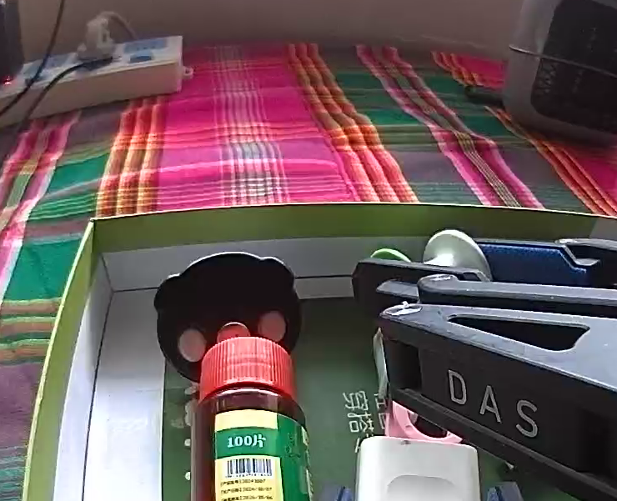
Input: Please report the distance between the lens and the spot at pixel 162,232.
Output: Roughly 0.181 metres from the viewpoint.
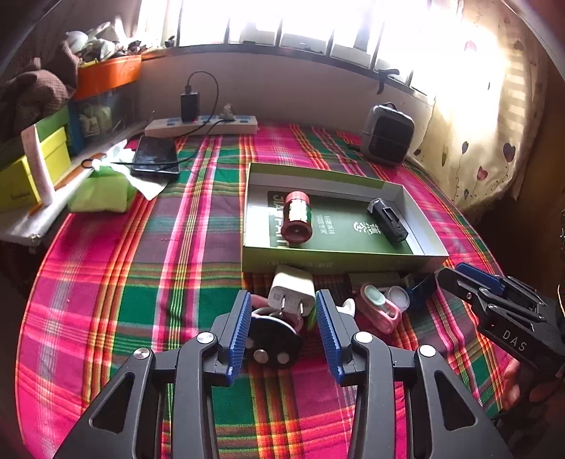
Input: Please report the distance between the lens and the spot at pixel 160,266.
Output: Roughly 0.183 metres from the viewpoint.
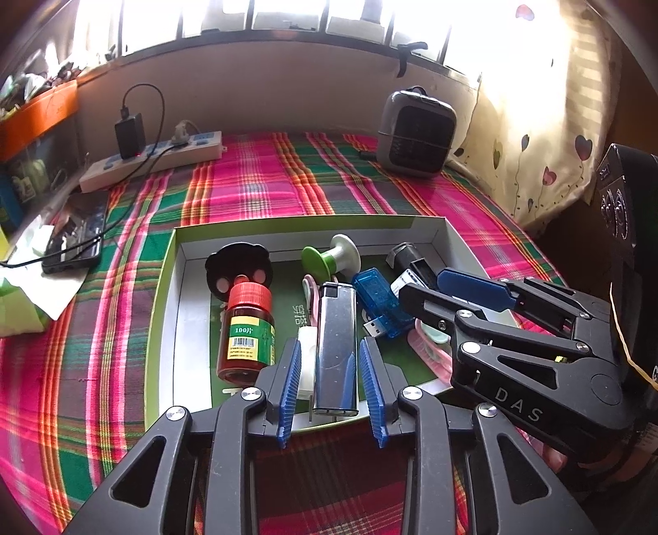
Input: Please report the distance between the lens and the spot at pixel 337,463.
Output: Roughly 0.114 metres from the viewpoint.
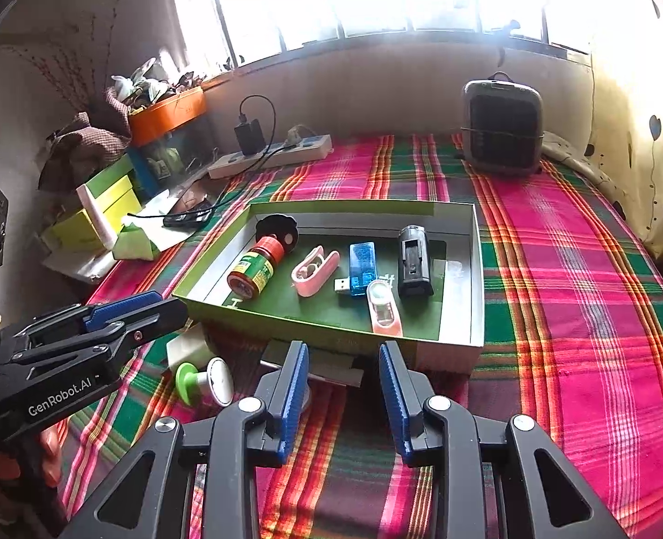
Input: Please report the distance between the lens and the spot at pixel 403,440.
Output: Roughly 0.067 metres from the viewpoint.
